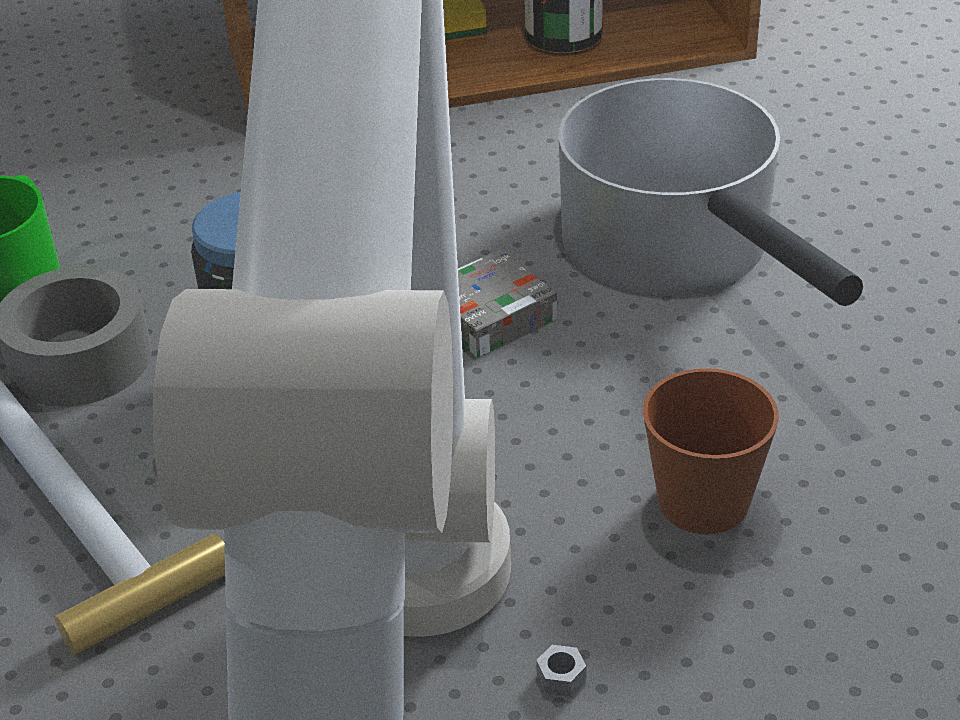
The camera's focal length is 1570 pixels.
How far away from the viewer does the cup near (708, 428) sit in inches? Number only.
40.9
How far away from the viewer does the point at (415, 574) sit in inches? Number only.
37.4
How far away from the viewer does the point at (865, 514) sit in inches? Number only.
40.3
How far away from the viewer does the box near (501, 302) sit in inches? Number only.
46.0
How far away from the viewer does the nut near (561, 660) sit in inches? Number only.
36.7
How far away from the viewer does the hammer near (104, 542) sit in inches? Number only.
39.2
Compute the depth of the point at (576, 175) in camera coordinates. Measure in inches. Number only.
46.7
